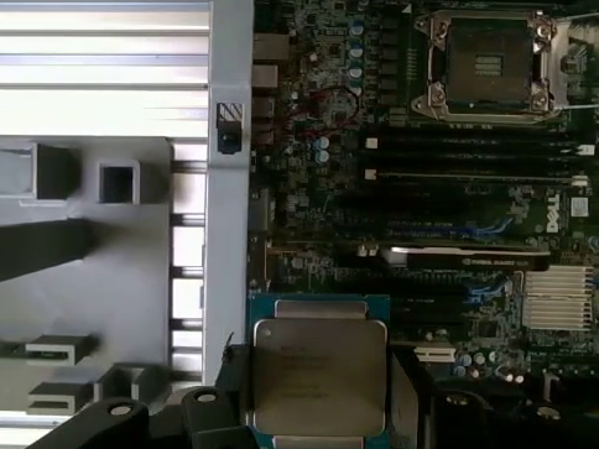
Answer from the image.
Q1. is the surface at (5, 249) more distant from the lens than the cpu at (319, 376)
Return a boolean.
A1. true

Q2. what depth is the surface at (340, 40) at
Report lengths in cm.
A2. Approximately 33.4 centimetres.

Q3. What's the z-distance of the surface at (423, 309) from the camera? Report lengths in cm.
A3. 34.6 centimetres.

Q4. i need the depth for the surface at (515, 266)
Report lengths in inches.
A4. The camera is 10.9 inches from the surface at (515, 266).

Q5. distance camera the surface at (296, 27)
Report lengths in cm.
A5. It's roughly 33.3 centimetres from the lens.

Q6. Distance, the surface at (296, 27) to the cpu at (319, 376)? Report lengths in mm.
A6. It comes to 254 millimetres.

